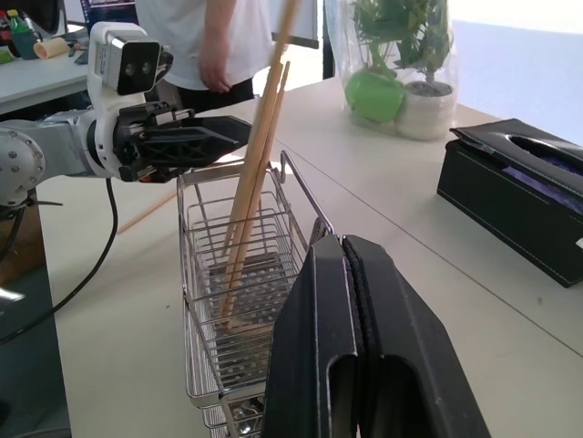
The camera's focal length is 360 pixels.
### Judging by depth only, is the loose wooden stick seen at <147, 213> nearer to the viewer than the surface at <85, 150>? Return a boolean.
false

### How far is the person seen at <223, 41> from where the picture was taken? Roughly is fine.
approx. 80 centimeters

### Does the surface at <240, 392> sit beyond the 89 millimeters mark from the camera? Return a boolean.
true

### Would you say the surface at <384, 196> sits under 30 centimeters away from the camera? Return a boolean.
false

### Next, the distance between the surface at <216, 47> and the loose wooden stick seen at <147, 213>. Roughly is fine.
approx. 49 centimeters

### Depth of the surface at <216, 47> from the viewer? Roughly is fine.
approx. 80 centimeters

